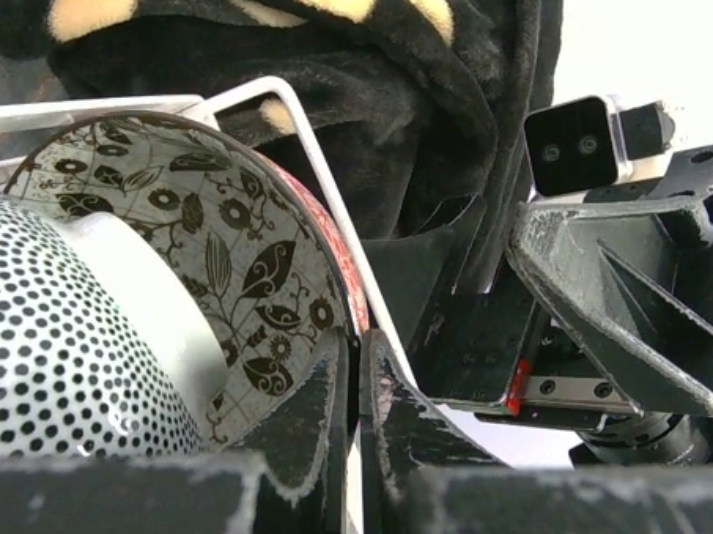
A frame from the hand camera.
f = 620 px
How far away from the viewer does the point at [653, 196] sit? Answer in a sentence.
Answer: It's 20.0 cm away.
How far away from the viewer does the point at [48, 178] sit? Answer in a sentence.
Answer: It's 16.0 cm away.
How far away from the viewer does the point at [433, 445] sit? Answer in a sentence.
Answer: It's 7.9 cm away.
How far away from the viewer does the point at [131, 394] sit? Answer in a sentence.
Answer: It's 9.4 cm away.
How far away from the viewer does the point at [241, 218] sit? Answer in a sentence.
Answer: It's 16.1 cm away.
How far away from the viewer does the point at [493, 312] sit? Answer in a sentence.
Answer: It's 24.3 cm away.
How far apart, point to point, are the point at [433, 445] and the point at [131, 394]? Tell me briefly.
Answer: ~4.7 cm
